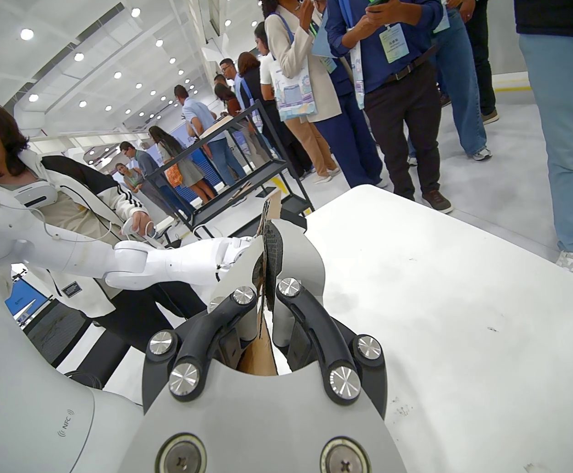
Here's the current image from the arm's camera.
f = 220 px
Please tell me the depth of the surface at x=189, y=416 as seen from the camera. 2.0 in
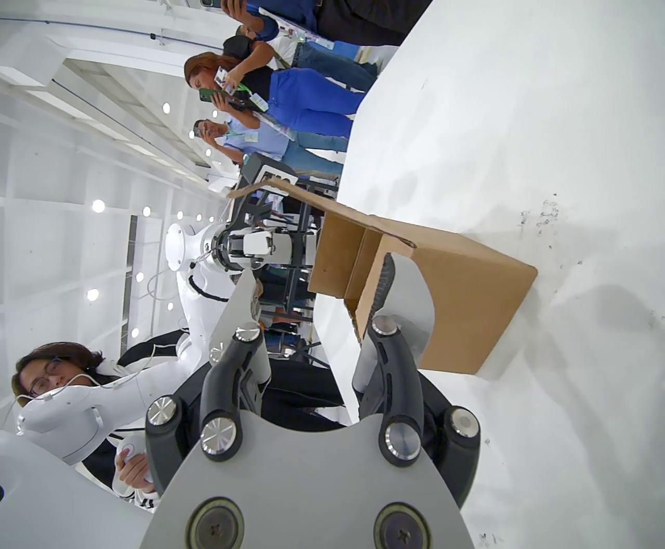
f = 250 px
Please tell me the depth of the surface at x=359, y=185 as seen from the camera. 21.9 in
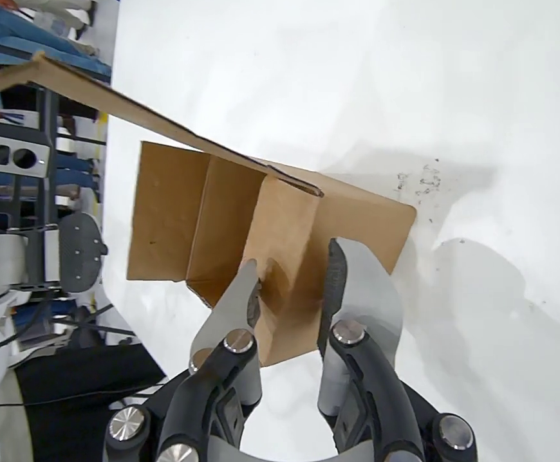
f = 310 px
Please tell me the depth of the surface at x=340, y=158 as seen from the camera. 7.9 in
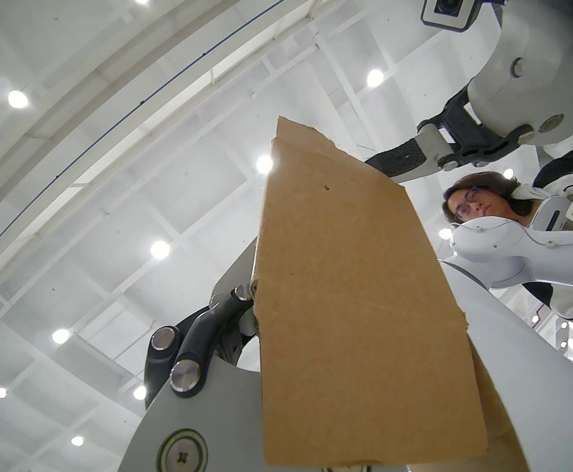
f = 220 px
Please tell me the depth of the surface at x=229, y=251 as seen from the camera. 157.1 in
